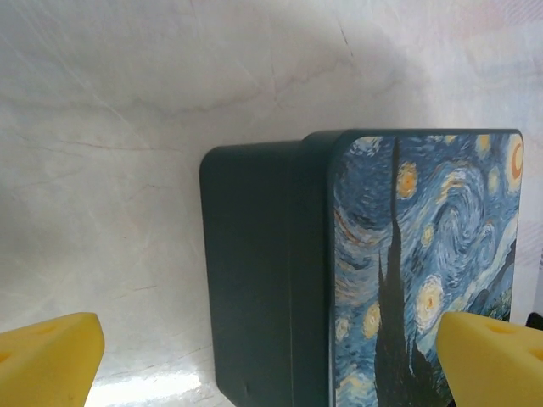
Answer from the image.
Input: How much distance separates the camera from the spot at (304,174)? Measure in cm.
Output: 9.3 centimetres
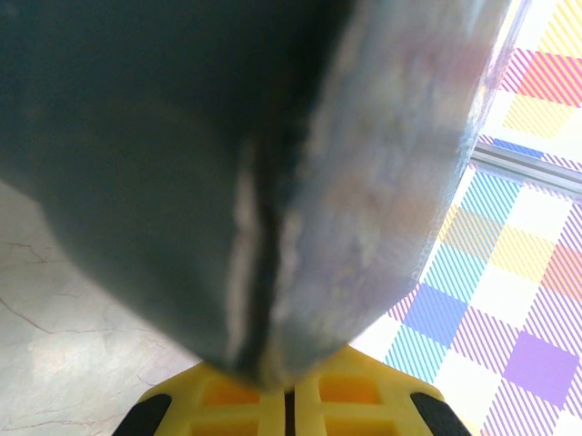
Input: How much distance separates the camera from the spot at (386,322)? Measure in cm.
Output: 67.3 centimetres
